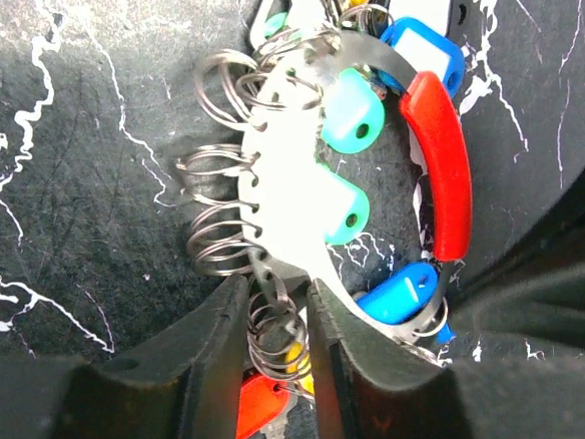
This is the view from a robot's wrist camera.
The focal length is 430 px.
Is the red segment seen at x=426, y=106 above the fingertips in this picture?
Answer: Yes.
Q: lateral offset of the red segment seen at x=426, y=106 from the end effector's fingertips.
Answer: For the red segment seen at x=426, y=106: 2.1 in right.
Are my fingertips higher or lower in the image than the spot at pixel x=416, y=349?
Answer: In the image, the fingertips appear higher than the spot at pixel x=416, y=349.
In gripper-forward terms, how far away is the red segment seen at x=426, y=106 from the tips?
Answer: Around 1.8 in forward.
